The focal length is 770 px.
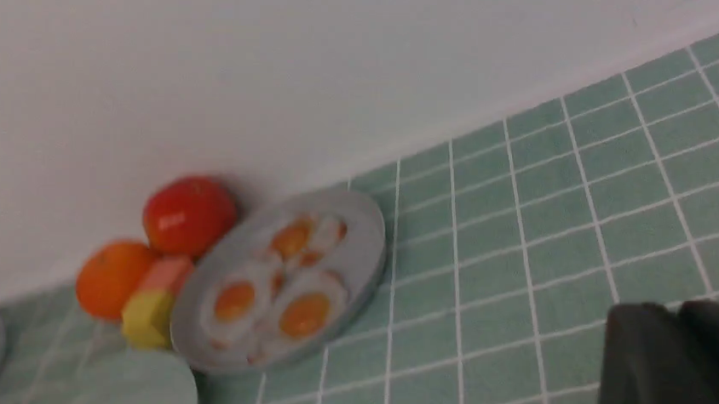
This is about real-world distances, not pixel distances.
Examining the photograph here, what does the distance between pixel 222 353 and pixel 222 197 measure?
5.50 inches

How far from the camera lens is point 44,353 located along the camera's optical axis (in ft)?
2.38

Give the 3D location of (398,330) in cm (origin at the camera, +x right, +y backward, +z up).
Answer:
(2.5, -50.8, -8.4)

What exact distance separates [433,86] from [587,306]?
23.5cm

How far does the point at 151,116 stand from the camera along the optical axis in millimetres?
636

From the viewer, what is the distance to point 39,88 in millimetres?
623

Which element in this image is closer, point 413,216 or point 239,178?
point 413,216

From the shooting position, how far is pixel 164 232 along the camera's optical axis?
0.63 meters

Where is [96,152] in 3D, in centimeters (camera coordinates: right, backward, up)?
(-22.6, -66.5, 4.3)

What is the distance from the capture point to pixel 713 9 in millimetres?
552

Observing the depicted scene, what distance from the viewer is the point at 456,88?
0.61m

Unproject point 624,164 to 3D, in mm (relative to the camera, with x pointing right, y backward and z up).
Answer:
(172, -502, 24)

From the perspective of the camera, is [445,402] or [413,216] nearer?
[445,402]

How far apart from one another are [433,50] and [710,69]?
0.19 meters

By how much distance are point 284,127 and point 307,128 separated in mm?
18

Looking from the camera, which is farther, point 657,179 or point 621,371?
point 657,179

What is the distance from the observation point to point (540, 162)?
0.55 m

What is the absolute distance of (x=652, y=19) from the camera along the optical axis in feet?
1.83

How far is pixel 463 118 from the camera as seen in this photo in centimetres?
62.3

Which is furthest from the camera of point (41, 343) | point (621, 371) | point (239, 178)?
point (41, 343)

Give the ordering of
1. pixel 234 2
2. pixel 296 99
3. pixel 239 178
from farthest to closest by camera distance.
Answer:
1. pixel 239 178
2. pixel 296 99
3. pixel 234 2

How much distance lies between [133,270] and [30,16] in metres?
0.21

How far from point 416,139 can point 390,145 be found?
22 millimetres
